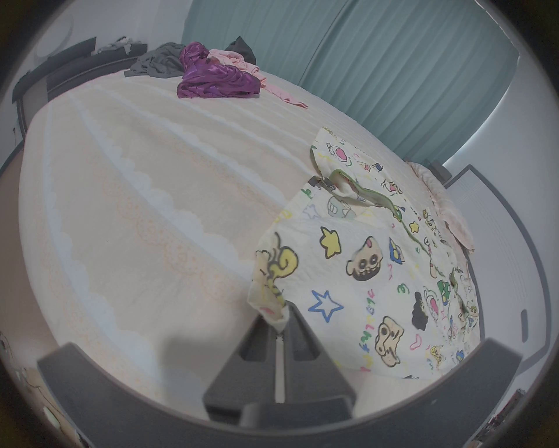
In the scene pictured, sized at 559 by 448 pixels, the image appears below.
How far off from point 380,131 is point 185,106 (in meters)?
1.56

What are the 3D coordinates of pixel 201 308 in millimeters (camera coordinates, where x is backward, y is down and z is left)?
(-71, 46, 42)

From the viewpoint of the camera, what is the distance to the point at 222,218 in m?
0.11

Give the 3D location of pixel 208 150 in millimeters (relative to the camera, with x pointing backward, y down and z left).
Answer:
(-140, -76, 73)

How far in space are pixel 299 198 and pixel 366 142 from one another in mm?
601

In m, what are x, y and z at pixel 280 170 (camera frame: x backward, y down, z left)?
(-0.165, -0.060, -0.002)

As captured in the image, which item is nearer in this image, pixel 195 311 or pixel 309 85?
pixel 195 311

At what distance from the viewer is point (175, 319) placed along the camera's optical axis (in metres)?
0.06

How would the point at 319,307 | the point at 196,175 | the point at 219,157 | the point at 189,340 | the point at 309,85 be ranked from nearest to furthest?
the point at 189,340, the point at 319,307, the point at 196,175, the point at 219,157, the point at 309,85

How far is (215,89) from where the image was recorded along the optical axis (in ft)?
0.73

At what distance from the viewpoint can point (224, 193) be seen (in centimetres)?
11.8

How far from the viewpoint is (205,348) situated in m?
0.06

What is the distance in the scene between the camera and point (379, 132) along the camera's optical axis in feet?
3.62

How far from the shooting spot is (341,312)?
9.7 cm

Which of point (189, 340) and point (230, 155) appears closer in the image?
point (189, 340)

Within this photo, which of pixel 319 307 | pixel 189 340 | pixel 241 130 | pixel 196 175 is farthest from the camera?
pixel 241 130

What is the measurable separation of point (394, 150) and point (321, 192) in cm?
162.4

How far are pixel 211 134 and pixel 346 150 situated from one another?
0.822 feet

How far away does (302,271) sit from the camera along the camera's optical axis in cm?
10.0

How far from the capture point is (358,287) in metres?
0.11

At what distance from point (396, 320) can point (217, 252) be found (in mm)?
175

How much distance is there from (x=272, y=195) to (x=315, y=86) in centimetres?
154.2
